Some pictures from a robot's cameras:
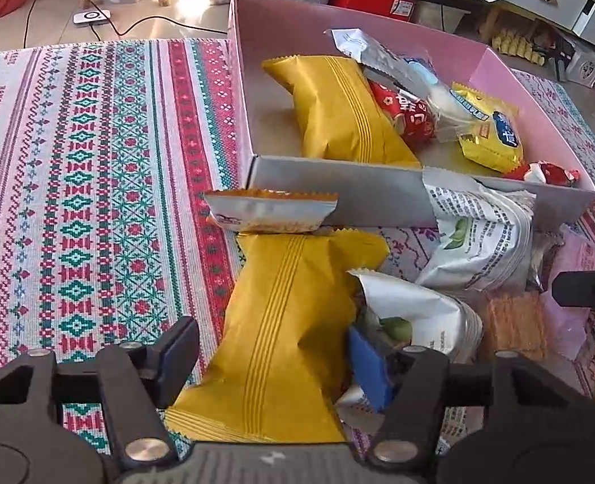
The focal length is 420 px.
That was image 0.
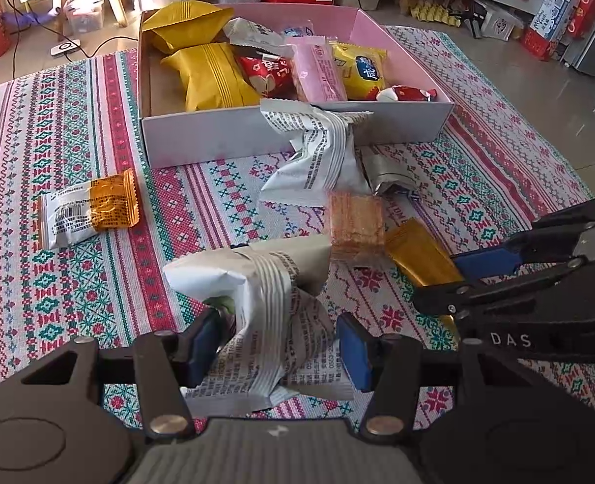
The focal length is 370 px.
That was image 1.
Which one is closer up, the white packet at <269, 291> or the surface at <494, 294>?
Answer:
the white packet at <269, 291>
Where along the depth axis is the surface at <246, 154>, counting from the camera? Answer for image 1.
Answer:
about 264 mm
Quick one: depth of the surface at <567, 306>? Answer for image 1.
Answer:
about 105 mm
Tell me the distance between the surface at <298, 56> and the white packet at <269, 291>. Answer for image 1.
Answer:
about 225 mm
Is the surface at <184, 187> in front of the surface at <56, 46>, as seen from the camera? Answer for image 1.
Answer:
yes
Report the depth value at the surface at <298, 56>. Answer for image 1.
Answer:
about 273 mm
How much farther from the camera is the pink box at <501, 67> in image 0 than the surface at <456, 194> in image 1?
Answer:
58 mm
